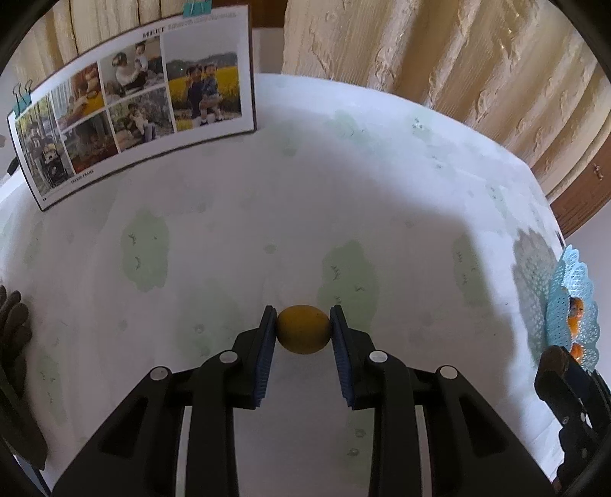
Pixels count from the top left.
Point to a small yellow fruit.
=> 303,330
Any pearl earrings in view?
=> No
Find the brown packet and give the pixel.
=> I don't see a brown packet.
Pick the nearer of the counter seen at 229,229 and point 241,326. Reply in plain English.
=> It's point 241,326.
